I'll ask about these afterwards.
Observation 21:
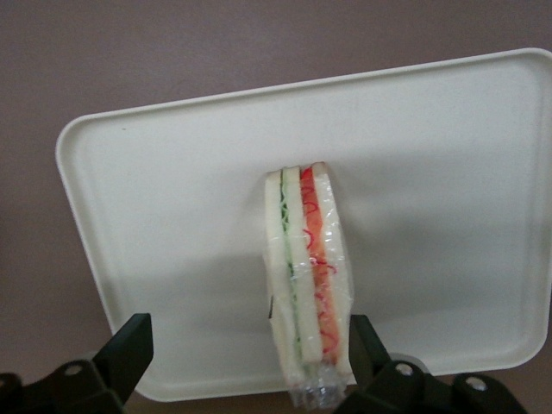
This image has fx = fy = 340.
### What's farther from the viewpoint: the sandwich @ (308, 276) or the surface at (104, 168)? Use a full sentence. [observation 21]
Comparing how far the sandwich @ (308, 276) and the surface at (104, 168) are from the camera, the farther is the surface at (104, 168).

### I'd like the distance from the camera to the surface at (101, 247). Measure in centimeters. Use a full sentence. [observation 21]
Along the camera's viewing axis, the surface at (101, 247) is 28.5 cm out.

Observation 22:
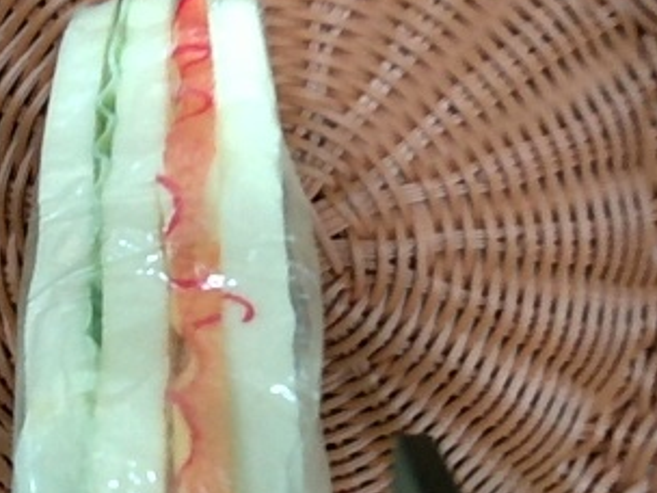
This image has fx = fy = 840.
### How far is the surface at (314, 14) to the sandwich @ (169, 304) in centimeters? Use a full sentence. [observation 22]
The Euclidean distance from the surface at (314, 14) to the sandwich @ (169, 304) measures 10.1 cm.

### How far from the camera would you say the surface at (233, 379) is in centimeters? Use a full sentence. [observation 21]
Seen from the camera, the surface at (233, 379) lies at a depth of 32.1 cm.

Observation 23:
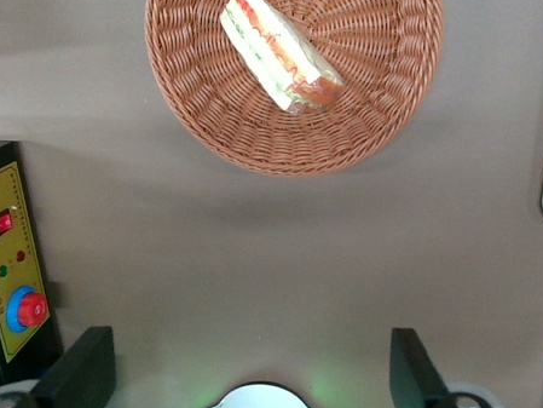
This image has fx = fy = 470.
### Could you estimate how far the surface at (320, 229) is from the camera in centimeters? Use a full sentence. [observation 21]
In camera coordinates, the surface at (320, 229) has a depth of 22.4 cm.

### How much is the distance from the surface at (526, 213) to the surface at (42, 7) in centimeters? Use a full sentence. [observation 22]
The 3D distance between the surface at (526, 213) and the surface at (42, 7) comes to 14.0 cm.

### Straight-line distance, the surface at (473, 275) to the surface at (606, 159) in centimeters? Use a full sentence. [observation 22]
Between the surface at (473, 275) and the surface at (606, 159), the distance is 4.6 cm.

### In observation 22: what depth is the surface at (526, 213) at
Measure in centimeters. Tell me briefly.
The scene depth at the surface at (526, 213) is 23.0 cm.

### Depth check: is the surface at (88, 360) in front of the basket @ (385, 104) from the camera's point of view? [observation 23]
yes

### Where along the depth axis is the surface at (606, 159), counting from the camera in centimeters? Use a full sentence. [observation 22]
Seen from the camera, the surface at (606, 159) lies at a depth of 22.7 cm.

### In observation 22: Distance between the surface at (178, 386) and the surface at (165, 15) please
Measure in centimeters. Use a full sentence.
The straight-line distance between the surface at (178, 386) and the surface at (165, 15) is 8.7 cm.

